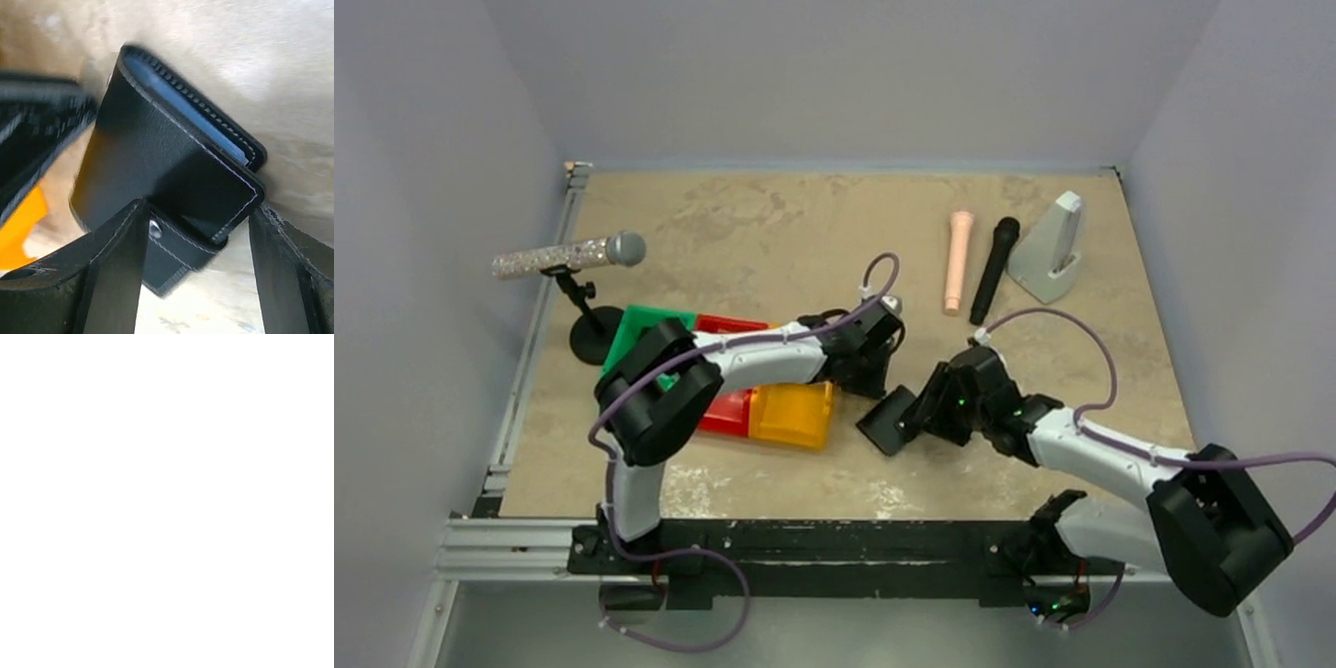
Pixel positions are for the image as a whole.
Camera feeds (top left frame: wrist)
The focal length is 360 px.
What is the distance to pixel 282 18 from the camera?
0.362ft

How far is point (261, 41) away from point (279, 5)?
0.013m

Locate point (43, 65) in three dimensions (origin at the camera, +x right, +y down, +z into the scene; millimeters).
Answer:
(-65, -54, 197)

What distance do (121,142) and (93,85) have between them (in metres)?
0.038

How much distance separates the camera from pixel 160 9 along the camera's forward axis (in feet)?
0.451

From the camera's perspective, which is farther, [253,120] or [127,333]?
[253,120]

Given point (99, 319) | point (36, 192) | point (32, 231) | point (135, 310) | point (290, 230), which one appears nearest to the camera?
point (99, 319)

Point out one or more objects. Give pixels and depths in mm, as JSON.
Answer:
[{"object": "card holder", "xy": [162, 169], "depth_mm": 150}]

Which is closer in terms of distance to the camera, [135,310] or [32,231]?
[135,310]

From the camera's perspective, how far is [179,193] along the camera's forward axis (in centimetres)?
14.9

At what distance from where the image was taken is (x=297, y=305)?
7.5 cm

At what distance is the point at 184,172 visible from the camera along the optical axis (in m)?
0.143

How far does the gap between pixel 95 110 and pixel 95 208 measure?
0.168 feet

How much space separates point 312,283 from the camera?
0.067m

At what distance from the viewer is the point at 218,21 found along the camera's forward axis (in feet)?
0.409

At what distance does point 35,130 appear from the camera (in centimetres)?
15.2

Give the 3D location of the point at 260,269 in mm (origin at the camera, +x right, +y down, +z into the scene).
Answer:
(32, 35, 123)

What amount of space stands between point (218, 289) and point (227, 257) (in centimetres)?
2.5
